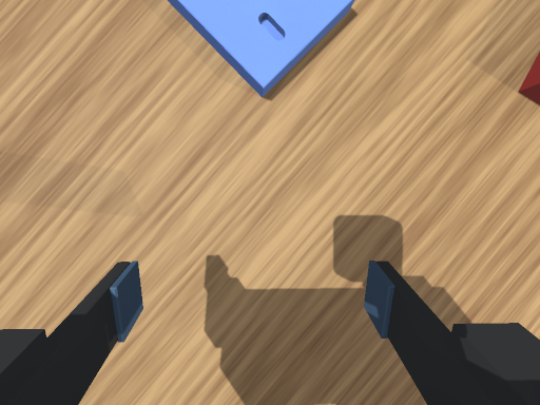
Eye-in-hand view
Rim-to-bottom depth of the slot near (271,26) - 0.005 m
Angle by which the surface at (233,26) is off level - 0°
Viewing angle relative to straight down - 4°
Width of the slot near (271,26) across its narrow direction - 0.006 m
